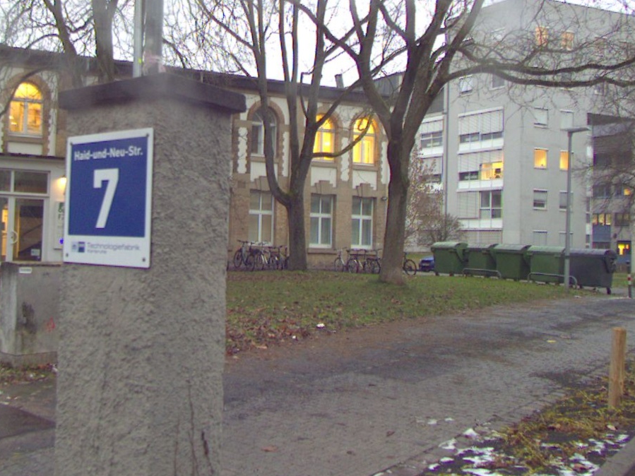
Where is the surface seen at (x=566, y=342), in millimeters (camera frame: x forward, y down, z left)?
(10150, 1301, -3145)

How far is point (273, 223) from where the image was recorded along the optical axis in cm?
2995

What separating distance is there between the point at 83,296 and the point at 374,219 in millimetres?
21318

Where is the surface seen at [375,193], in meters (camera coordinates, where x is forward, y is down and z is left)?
(32.35, -1.90, -2.43)

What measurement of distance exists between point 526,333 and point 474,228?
51.1 meters

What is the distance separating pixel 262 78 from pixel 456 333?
50.5 feet

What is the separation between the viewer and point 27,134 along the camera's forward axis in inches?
966

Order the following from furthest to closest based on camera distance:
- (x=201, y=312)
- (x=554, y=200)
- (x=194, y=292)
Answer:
(x=554, y=200)
(x=194, y=292)
(x=201, y=312)

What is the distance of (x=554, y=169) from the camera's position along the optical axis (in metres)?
58.6

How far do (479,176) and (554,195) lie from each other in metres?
5.51

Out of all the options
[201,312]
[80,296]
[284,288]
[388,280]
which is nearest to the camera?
[201,312]

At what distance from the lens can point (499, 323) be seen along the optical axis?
39.3 feet

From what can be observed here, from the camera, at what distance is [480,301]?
15177 millimetres

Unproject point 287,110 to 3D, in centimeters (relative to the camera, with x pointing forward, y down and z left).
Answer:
(3000, -520, 129)

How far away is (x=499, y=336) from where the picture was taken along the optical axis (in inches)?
402

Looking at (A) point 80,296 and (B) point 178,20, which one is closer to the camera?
(B) point 178,20

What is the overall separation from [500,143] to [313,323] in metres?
51.3

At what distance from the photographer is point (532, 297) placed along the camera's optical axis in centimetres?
1750

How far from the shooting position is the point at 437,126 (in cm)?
6400

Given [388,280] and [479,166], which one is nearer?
[388,280]

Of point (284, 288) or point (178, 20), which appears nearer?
point (178, 20)

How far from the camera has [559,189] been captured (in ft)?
193

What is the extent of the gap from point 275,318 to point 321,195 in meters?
21.2
